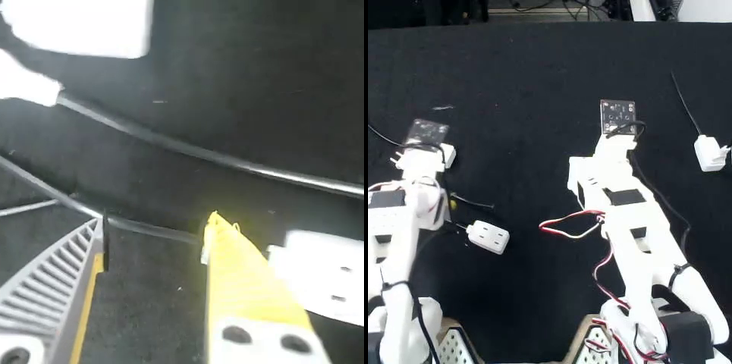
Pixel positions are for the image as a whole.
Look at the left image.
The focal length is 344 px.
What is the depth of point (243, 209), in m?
0.148
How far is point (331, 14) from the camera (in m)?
0.139
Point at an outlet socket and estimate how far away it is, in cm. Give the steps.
Position in the image: (333, 277)
Endpoints: (325, 316), (343, 237)
Size in the image = √((343 - 325)² + (316 - 237)²) = 81 px
Real size ≈ 3.1 cm
Depth = focal length · real size / size in the image = 344 · 3.1 / 81 = 13.2 cm
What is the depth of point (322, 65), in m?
0.141
